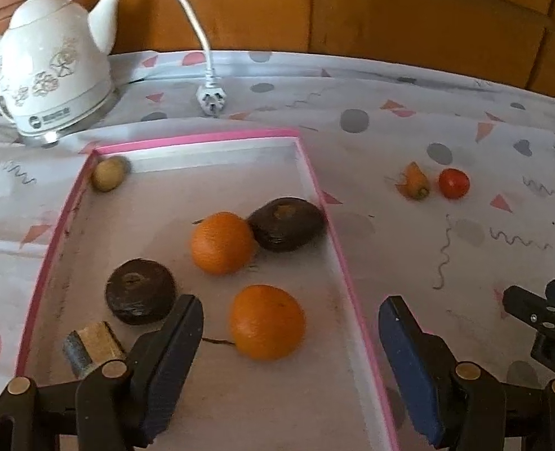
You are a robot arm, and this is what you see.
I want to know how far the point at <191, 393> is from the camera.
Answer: The point at <191, 393> sits about 168 millimetres away.
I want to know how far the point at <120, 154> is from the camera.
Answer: The point at <120, 154> sits about 282 millimetres away.
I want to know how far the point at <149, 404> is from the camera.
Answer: The point at <149, 404> sits about 68 millimetres away.
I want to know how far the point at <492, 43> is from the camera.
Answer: The point at <492, 43> sits about 410 millimetres away.
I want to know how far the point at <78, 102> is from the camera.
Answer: The point at <78, 102> sits about 340 millimetres away.
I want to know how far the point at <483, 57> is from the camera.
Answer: The point at <483, 57> sits about 429 millimetres away.
